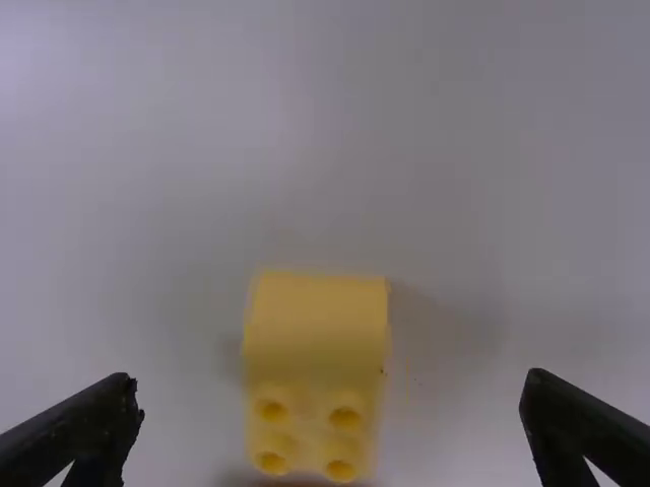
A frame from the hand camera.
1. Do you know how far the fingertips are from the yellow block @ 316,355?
About 1.8 cm
